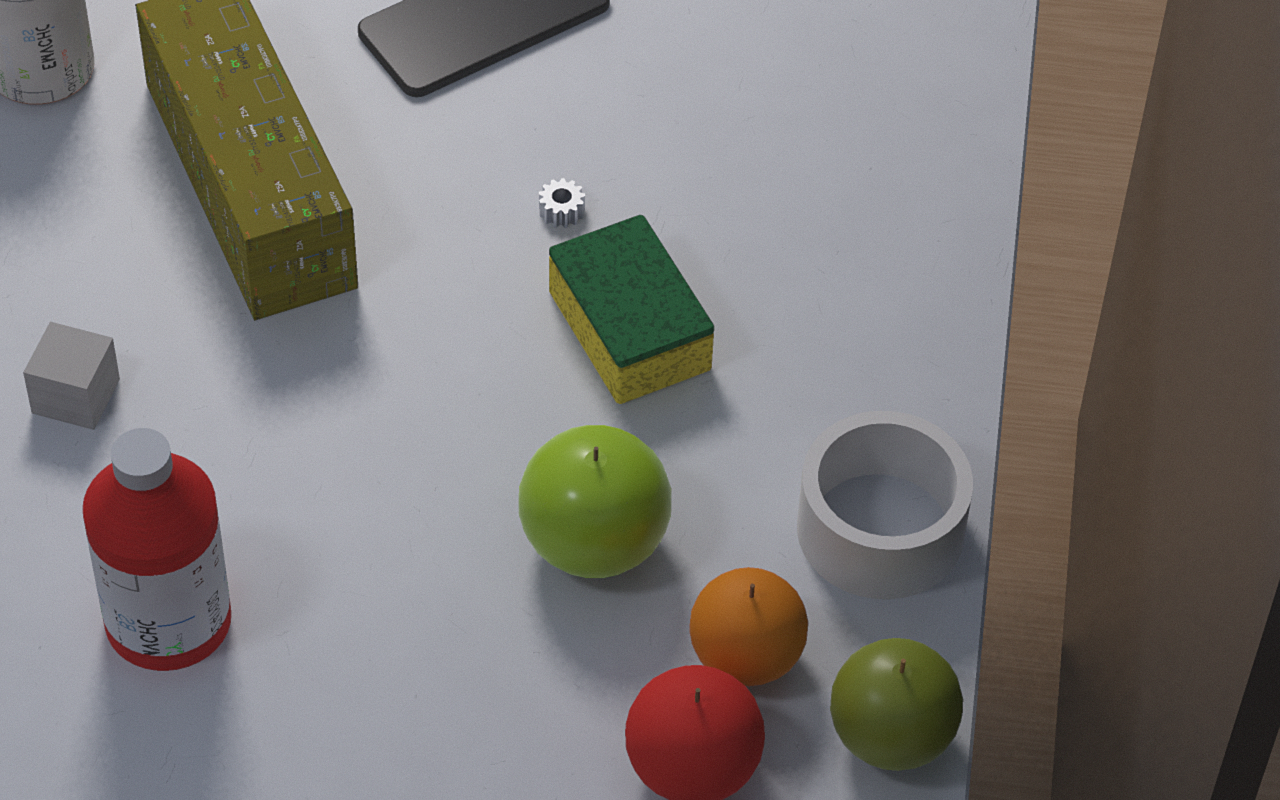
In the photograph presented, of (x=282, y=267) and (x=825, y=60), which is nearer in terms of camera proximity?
(x=282, y=267)

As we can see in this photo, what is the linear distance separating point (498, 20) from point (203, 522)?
0.485 metres

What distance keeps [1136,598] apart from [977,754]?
554 millimetres

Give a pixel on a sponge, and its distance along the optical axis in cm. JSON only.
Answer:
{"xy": [631, 308], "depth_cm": 187.8}

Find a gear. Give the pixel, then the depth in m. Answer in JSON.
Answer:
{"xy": [561, 196], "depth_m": 1.974}

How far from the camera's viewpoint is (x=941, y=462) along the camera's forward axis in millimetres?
1824

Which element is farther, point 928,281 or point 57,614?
point 928,281

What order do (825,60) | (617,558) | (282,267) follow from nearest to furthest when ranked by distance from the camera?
(617,558)
(282,267)
(825,60)

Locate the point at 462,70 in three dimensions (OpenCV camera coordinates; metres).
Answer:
(-0.109, -0.202, 2.031)

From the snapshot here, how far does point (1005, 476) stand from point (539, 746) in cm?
104.5

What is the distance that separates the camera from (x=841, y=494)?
185.3 centimetres

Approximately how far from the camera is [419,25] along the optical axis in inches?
80.80

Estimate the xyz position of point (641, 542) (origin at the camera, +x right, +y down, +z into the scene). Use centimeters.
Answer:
(0.1, 7.6, 177.3)

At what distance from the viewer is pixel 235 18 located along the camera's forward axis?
196.4 centimetres

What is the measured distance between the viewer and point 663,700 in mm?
1694

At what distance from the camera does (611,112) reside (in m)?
2.023

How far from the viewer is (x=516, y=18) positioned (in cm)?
205.8

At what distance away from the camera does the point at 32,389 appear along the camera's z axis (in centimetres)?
185.5

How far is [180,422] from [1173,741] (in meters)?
0.583
